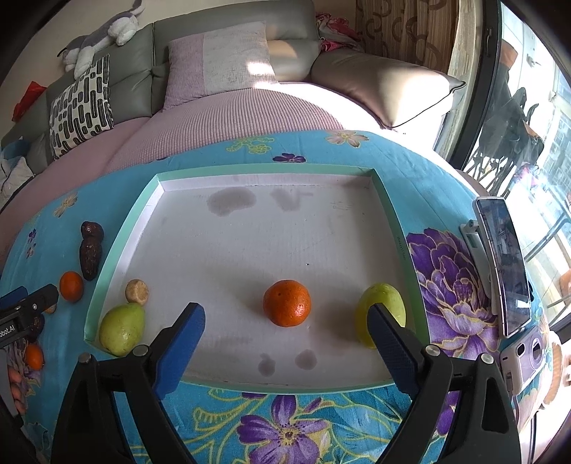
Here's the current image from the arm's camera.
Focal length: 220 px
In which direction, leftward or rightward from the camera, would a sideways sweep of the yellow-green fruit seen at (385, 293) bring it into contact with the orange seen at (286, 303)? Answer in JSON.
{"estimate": "leftward"}
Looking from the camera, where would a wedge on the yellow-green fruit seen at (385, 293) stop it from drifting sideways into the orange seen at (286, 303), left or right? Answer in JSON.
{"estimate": "left"}
